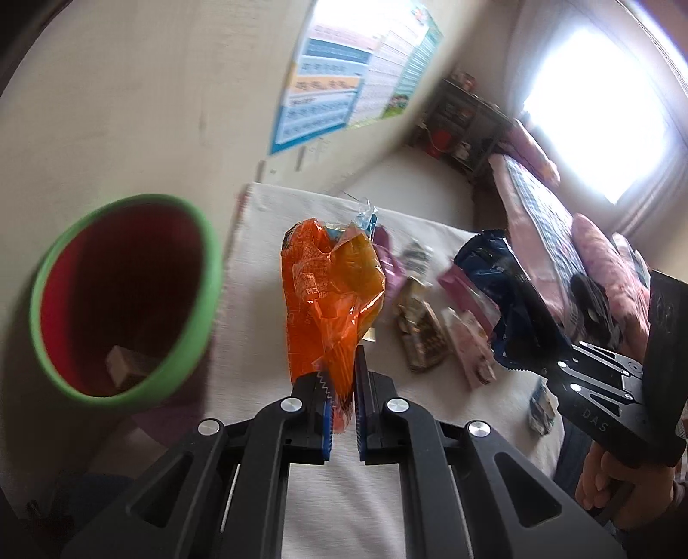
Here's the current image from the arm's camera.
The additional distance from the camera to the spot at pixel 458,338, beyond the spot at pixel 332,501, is 0.123m.
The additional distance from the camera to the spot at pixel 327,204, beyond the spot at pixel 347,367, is 0.294m.
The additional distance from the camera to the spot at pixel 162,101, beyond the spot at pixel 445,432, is 0.136m.
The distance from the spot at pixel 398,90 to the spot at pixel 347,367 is 1.309m.
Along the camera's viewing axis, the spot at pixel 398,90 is 0.952m out.
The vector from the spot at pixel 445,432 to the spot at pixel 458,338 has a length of 0.253m.
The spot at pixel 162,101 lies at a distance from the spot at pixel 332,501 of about 0.476m.
